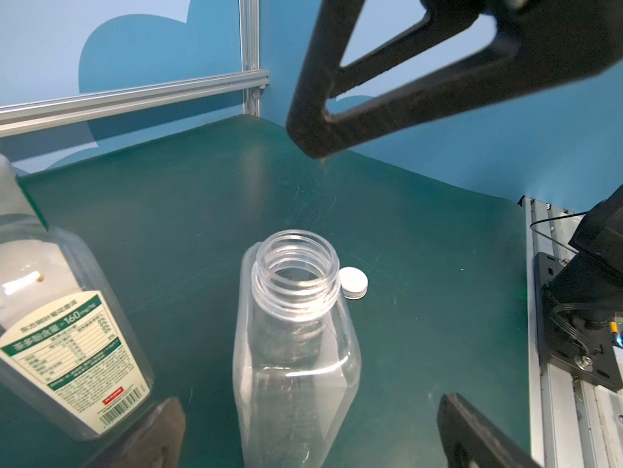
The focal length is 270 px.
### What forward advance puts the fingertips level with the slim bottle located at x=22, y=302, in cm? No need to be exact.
Around 3 cm.

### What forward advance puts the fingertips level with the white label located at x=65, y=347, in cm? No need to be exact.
Around 4 cm.

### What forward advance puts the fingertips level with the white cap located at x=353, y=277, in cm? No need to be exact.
Around 21 cm.

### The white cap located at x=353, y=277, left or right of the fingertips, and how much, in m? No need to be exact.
0.05 m to the right.

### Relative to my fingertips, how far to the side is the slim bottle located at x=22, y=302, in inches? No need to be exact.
5 in to the left.

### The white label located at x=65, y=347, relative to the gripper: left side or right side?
Left.

